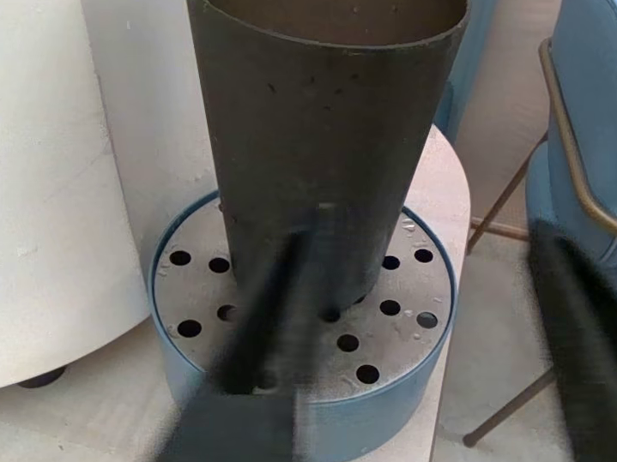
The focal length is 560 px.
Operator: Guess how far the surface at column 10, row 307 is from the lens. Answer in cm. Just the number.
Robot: 20.2
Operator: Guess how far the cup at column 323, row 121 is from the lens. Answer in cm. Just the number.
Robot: 14.1
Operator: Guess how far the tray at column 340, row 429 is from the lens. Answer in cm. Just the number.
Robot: 20.0
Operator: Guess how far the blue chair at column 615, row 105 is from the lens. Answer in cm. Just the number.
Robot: 59.2
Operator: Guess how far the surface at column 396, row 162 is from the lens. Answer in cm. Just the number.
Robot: 16.2
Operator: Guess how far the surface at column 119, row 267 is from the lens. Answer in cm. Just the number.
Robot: 21.6
